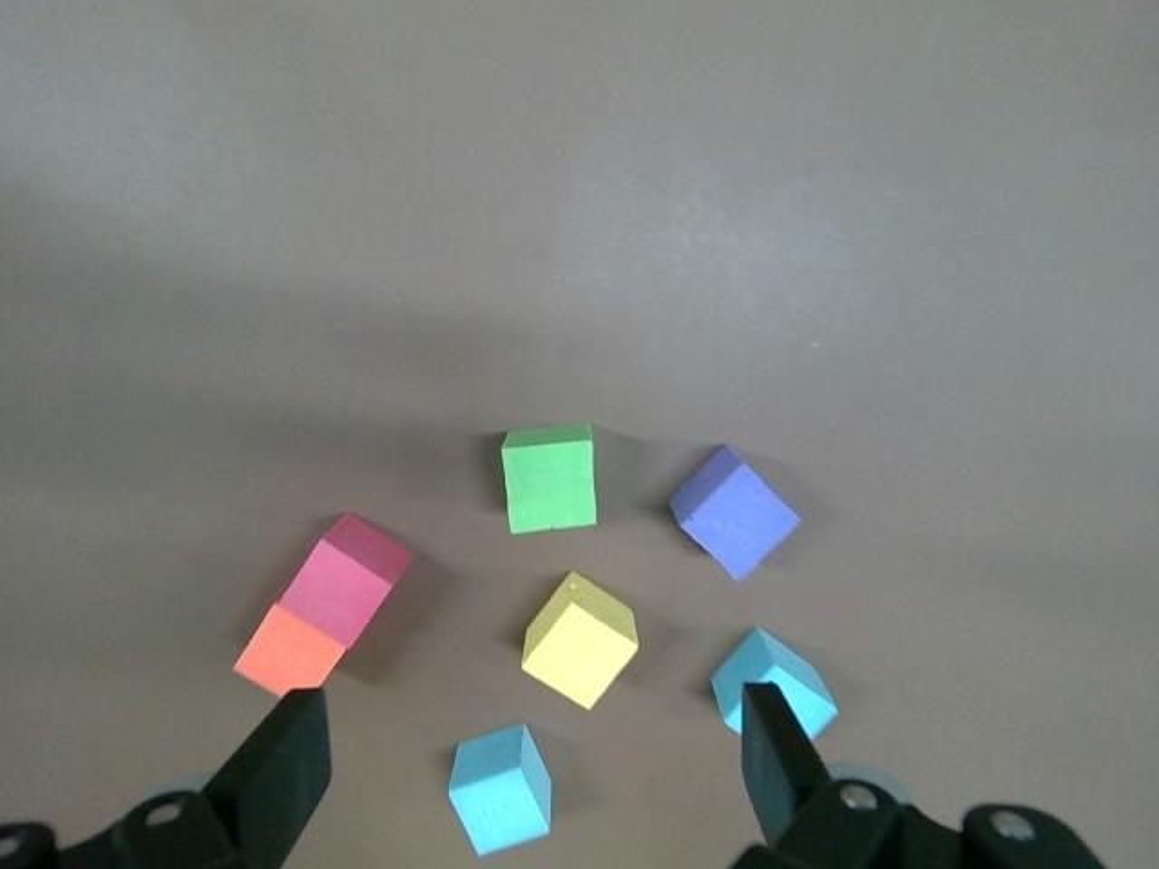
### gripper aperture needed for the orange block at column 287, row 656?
I'd estimate 6.0 centimetres.

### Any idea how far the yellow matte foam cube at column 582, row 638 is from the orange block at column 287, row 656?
The distance is about 20.9 centimetres.

